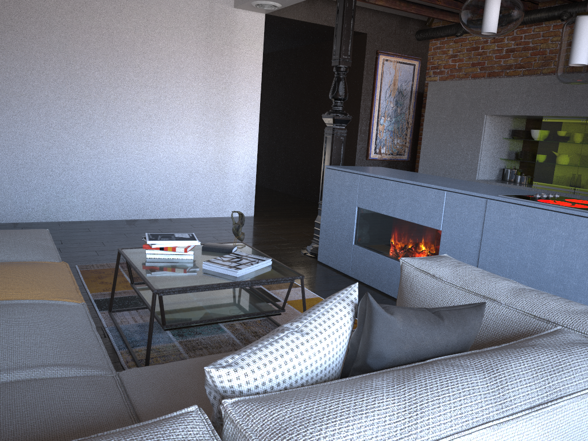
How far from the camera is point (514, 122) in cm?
588

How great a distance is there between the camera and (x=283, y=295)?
3467 millimetres

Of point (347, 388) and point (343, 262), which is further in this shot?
point (343, 262)

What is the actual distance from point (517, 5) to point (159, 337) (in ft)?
8.82

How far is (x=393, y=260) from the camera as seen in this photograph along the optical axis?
357 cm

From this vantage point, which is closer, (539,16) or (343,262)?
(343,262)

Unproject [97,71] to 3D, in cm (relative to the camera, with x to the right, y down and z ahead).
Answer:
(-201, -156, 521)

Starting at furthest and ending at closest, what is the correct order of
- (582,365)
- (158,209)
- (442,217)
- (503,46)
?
(503,46)
(158,209)
(442,217)
(582,365)

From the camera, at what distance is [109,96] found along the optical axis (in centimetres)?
531

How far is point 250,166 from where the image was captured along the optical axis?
627 centimetres

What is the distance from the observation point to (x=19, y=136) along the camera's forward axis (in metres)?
4.98

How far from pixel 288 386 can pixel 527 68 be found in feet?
19.8

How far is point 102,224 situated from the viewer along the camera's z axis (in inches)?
210

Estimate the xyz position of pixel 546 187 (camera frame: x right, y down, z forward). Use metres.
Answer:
(2.65, -0.38, 5.34)

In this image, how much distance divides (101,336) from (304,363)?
1.91 meters

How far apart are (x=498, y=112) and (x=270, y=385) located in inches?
206

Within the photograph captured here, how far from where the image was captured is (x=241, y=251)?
9.73 feet

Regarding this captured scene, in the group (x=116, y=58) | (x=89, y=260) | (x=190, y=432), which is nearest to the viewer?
(x=190, y=432)

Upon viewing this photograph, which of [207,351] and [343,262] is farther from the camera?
[343,262]

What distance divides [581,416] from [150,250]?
213 centimetres

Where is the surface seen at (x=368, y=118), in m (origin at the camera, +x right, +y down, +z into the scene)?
(1.03, -1.45, 7.01)

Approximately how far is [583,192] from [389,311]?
4.72 meters

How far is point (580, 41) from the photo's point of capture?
8.20 ft
